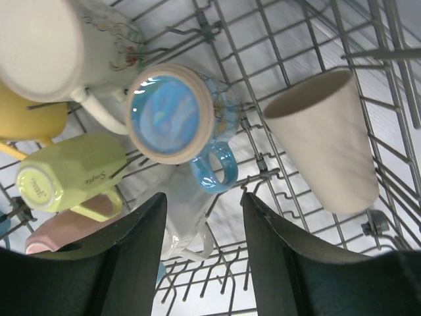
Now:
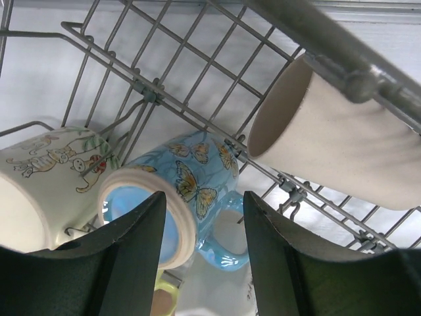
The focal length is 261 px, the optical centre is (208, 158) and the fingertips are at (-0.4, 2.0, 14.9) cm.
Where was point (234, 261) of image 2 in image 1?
[212, 184]
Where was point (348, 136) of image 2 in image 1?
[342, 136]
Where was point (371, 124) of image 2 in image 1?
[359, 139]
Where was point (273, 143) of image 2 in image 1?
[285, 115]
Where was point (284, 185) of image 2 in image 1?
[260, 162]
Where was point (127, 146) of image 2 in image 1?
[161, 59]
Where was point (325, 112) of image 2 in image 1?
[338, 111]
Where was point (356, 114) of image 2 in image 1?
[355, 125]
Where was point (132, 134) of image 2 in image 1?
[170, 52]
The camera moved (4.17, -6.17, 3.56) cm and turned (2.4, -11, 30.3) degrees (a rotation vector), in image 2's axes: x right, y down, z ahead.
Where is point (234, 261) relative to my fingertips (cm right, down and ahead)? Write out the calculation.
Same point in image 1: (212, 184)
Lens distortion: small
With the camera's turn undone = (212, 184) rotated by (-2.4, 11, -30.3) degrees = (277, 176)
Disparity in y = 176 − 261 = -85 px
Pixels from centre = 176 − 158 = 18 px
Depth = (focal length × move down − pixels from centre × move ahead) ÷ disparity = (261 × (-6.17) − 18 × 3.56) ÷ (-85) = (-1610.37 − 64.08) ÷ (-85) = -1674.45 ÷ (-85) = 19.7 cm
Right of the camera = (x − centre x) × depth ÷ focal length = (234 − 208) × 19.7 ÷ 261 = 2.0 cm
Down from the camera = (y − centre y) × depth ÷ focal length = (261 − 158) × 19.7 ÷ 261 = 7.8 cm
Offset = (right, down, depth) − fingertips = (2.0, 7.8, 19.7) − (-0.4, 2.0, 14.9) = (2.4, 5.8, 4.8) cm
Is that point where the fingertips would close? no
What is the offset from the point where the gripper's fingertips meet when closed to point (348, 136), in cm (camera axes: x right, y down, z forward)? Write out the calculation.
Same point in image 1: (342, 136)
Lens distortion: small
With the camera's turn undone = (342, 136) rotated by (-2.4, 11, -30.3) degrees = (378, 59)
Disparity in y = 59 − 136 = -77 px
Pixels from centre = 59 − 158 = -99 px
Depth = (focal length × move down − pixels from centre × move ahead) ÷ disparity = (261 × (-6.17) − (-99) × 3.56) ÷ (-77) = (-1610.37 − (-352.44)) ÷ (-77) = -1257.93 ÷ (-77) = 16.3 cm
Right of the camera = (x − centre x) × depth ÷ focal length = (348 − 208) × 16.3 ÷ 261 = 8.7 cm
Down from the camera = (y − centre y) × depth ÷ focal length = (136 − 158) × 16.3 ÷ 261 = -1.4 cm
Offset = (right, down, depth) − fingertips = (8.7, -1.4, 16.3) − (-0.4, 2.0, 14.9) = (9.1, -3.4, 1.4) cm
Is that point where the fingertips would close? no
